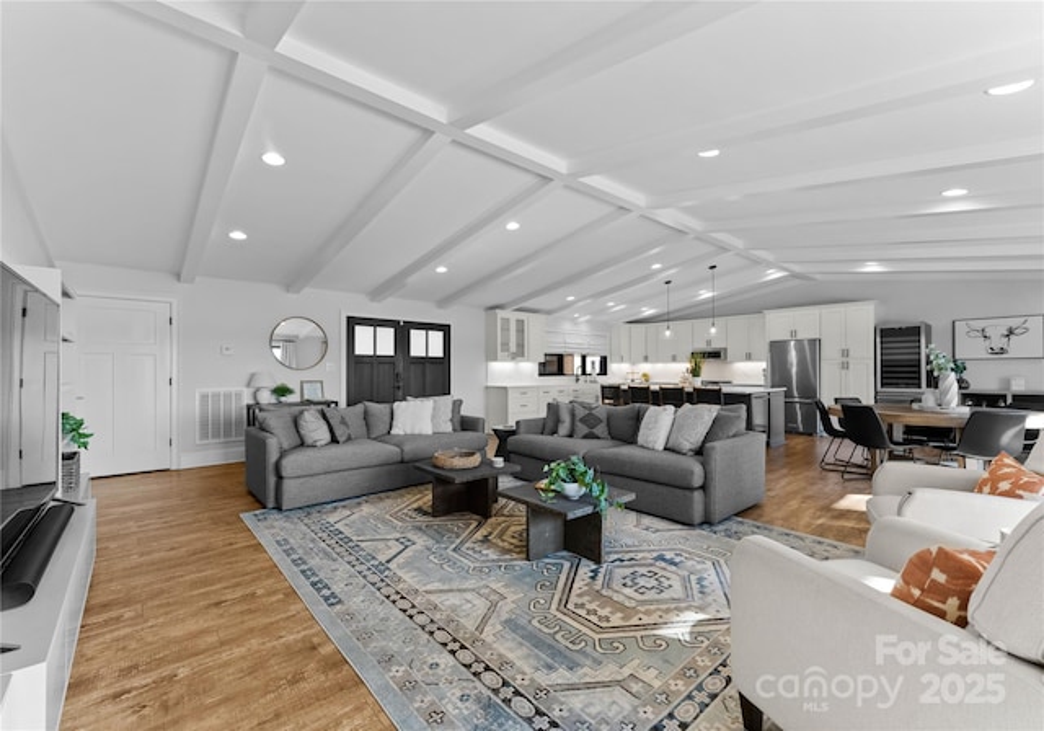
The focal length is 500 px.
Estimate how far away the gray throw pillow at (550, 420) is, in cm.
527.3
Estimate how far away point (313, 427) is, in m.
4.500
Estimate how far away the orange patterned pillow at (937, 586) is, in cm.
122.7
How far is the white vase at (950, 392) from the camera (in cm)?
516.4
